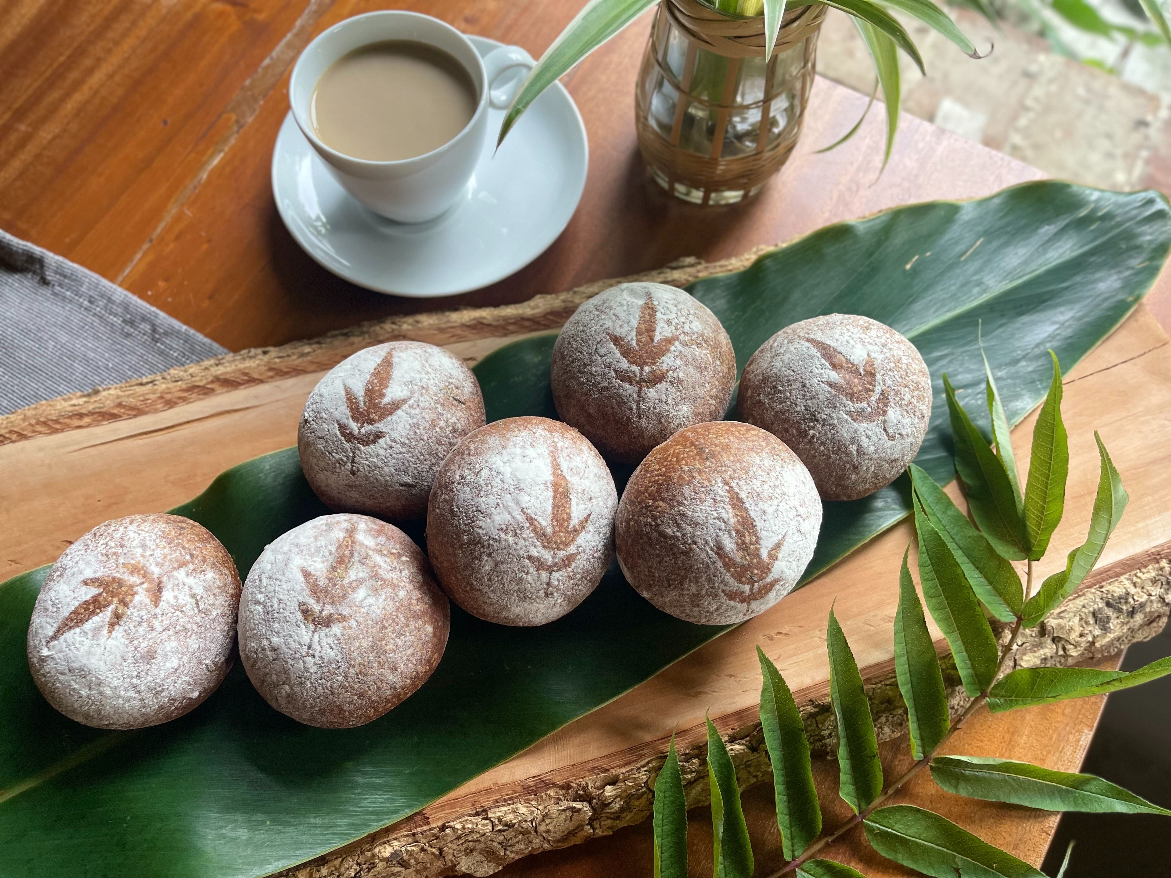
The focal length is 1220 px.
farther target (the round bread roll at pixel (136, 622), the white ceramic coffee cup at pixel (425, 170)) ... The white ceramic coffee cup
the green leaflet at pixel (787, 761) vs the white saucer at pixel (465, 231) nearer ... The green leaflet
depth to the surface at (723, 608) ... 46.6 centimeters
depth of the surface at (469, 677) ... 49.8 centimeters
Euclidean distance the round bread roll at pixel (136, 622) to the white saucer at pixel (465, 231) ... 24.2 centimeters
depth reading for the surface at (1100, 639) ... 52.0 centimeters
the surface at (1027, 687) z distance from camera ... 47.8 centimeters
